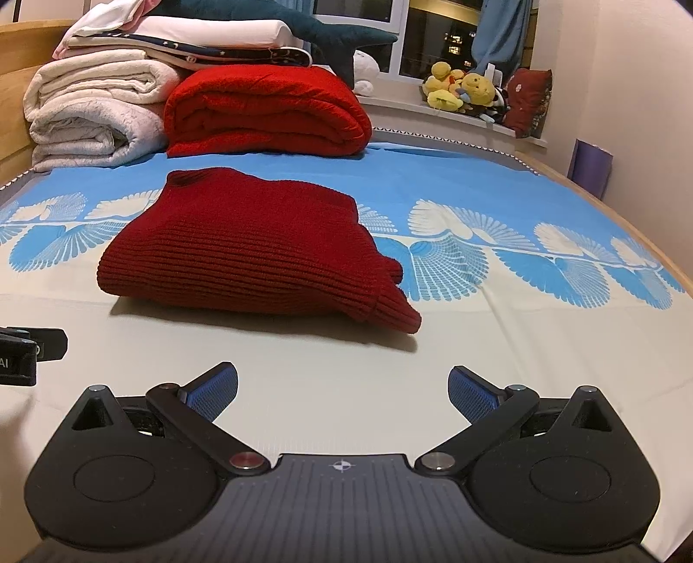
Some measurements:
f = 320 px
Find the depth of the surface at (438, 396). The camera is 26.4 cm from the surface at (438, 396).
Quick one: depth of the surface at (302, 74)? The camera is 71.6 cm from the surface at (302, 74).
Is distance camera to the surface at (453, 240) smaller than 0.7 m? Yes
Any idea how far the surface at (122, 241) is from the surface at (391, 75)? Looks like 214.9 cm.
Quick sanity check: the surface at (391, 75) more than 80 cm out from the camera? Yes
